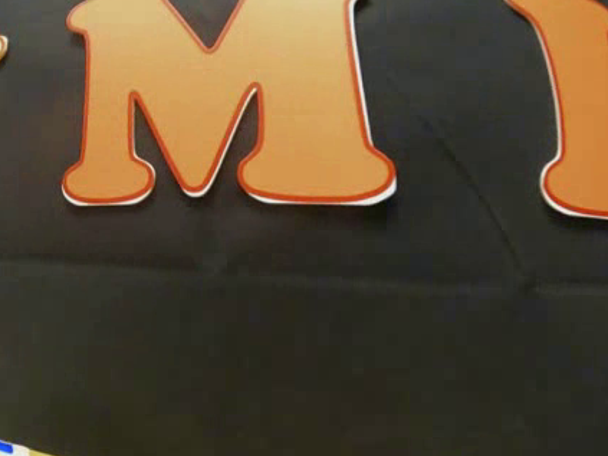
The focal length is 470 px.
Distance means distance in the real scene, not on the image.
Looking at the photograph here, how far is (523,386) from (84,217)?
50.8 centimetres

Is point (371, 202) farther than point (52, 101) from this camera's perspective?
No

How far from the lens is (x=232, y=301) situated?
438mm

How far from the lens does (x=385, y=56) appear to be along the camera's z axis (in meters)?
0.414

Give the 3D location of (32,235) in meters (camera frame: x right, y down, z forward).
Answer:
(-0.315, 0.004, 0.470)

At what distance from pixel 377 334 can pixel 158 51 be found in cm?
39.2

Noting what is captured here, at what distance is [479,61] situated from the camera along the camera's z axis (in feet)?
1.317

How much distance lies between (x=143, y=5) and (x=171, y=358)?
17.95 inches

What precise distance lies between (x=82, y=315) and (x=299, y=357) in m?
0.249

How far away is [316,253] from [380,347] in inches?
4.54

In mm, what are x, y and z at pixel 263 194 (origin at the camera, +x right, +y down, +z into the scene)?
(-37, -35, 428)

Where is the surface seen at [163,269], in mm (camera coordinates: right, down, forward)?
(-142, 48, 448)

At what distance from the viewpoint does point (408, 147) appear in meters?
0.410

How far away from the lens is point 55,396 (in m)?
0.469

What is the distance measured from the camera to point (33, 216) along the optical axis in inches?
18.54

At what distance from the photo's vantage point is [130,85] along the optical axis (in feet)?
1.479

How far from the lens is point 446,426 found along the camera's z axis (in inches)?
16.25

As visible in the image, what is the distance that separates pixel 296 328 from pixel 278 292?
0.043m

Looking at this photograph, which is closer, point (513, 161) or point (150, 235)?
point (513, 161)

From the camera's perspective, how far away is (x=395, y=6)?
41.5 centimetres

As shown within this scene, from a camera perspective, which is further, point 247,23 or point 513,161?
point 247,23
